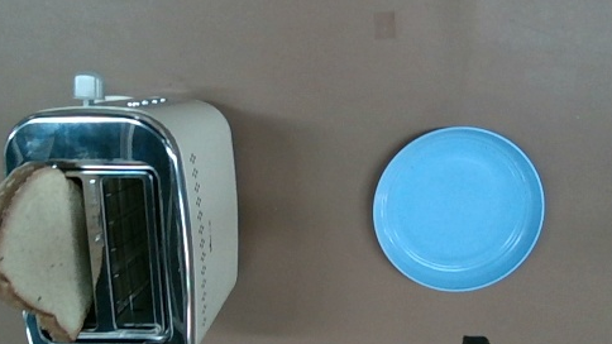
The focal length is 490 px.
Would the plate at 458,202 go between two walls 10 inches apart?
a) Yes
b) No
Answer:
a)
What depth does the camera see the bread slice at 28,248 at?
a) 64 inches
b) 30 inches
c) 14 inches
d) 137 inches
Answer:
c)
How far is it from the toaster at 149,159 over to the plate at 458,202?
a) 9 inches
b) 35 inches
c) 14 inches
d) 22 inches
Answer:
c)
